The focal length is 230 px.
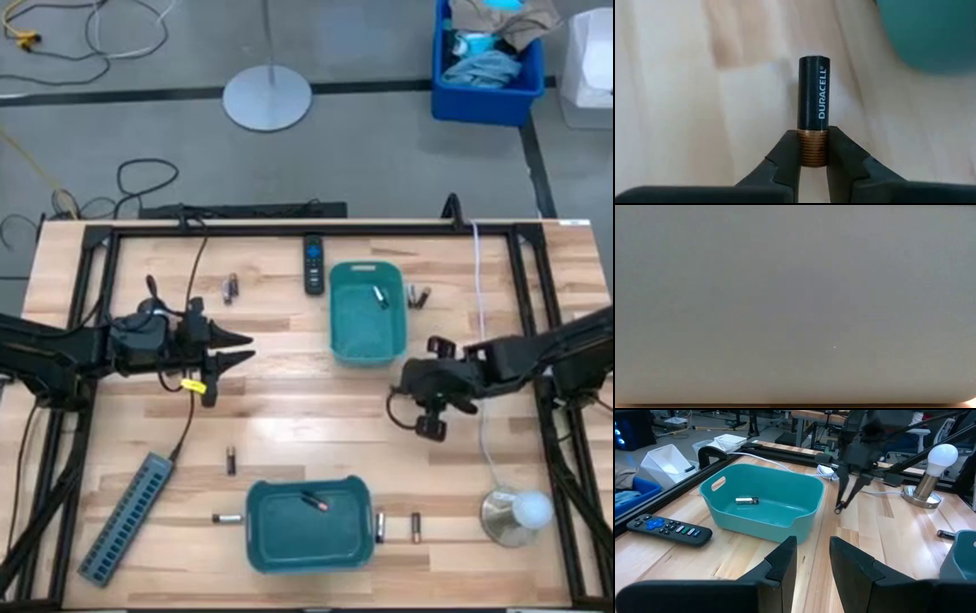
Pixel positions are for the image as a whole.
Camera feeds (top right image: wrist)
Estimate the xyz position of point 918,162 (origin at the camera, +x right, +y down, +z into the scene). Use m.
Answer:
(0.067, 0.034, 0.129)

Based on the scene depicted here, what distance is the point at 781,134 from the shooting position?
12.6 centimetres

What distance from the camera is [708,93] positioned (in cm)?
12.7

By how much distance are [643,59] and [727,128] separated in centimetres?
6.4

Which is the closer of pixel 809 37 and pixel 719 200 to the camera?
pixel 719 200

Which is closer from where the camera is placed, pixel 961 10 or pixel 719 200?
pixel 719 200

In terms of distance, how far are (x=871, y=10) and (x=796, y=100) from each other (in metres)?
0.071

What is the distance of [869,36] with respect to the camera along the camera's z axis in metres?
0.137

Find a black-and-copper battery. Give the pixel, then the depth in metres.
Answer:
(813,87), 0.096 metres

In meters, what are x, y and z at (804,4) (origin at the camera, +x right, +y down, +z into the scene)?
(0.005, -0.058, 0.138)

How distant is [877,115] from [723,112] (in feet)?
0.282

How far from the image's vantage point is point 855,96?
0.433 feet

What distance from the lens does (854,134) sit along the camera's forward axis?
129 millimetres

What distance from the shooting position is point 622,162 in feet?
0.390

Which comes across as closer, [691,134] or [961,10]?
[961,10]

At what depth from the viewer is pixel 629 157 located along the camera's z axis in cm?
11.9

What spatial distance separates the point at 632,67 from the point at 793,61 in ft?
0.304

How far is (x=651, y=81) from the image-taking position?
12.6cm
